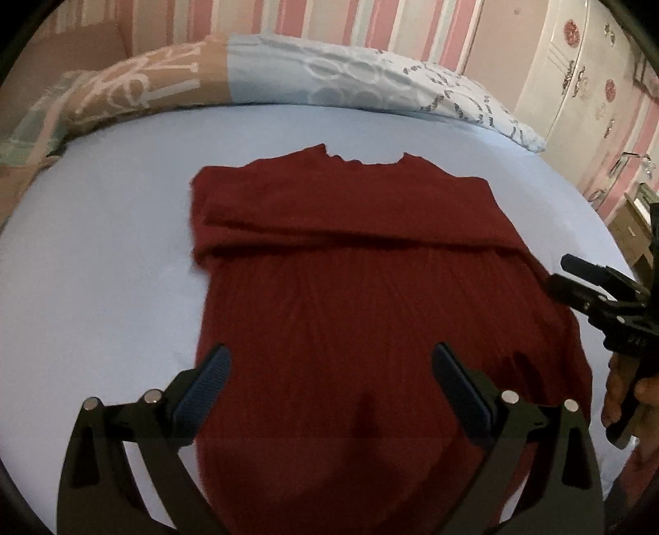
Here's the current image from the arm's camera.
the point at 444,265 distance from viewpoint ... 9 inches
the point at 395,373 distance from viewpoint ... 6 inches
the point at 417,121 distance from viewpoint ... 22 inches
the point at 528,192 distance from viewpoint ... 17 inches
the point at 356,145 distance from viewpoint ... 15 inches
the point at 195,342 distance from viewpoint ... 6 inches
